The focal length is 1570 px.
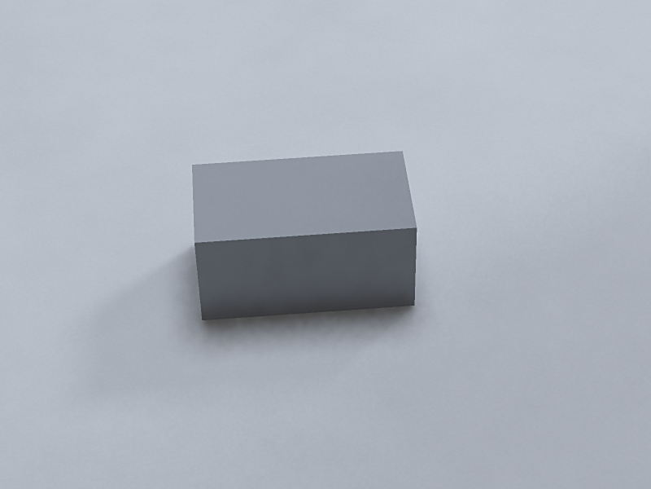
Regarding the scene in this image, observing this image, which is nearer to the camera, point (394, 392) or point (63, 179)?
point (394, 392)

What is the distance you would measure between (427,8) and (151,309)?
0.553 ft

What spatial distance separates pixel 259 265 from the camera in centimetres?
42.4

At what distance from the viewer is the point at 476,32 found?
536 millimetres

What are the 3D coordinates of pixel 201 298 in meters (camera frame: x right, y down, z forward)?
(-0.034, 0.015, 0.431)

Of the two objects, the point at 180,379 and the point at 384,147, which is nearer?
the point at 180,379

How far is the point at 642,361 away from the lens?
422 millimetres

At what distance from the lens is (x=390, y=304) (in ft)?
1.437

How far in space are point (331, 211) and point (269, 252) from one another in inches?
0.80

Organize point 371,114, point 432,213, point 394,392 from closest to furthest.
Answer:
point 394,392
point 432,213
point 371,114

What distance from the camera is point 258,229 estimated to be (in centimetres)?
42.0

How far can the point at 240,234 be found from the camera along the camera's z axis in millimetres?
419

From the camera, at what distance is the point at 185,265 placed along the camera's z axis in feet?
1.486

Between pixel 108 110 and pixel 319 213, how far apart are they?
113mm

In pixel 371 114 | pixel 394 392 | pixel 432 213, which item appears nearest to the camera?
pixel 394 392

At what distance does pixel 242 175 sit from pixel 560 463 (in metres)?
0.118

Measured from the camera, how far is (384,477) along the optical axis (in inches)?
15.53

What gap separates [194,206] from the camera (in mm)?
427

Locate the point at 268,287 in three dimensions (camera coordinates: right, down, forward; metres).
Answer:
(-0.016, 0.012, 0.430)

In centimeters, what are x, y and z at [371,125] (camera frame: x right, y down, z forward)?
(1.5, -3.8, 49.9)

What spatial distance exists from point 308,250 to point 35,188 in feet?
0.339

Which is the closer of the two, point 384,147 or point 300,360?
point 300,360
